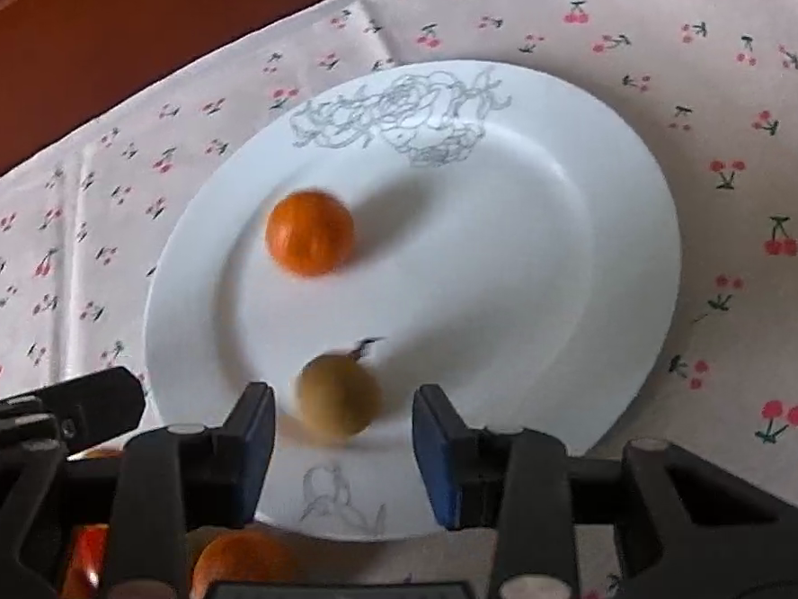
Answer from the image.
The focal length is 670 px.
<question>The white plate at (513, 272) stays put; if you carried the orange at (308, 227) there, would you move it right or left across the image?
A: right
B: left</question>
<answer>A</answer>
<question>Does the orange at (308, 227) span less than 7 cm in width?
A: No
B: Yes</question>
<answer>B</answer>
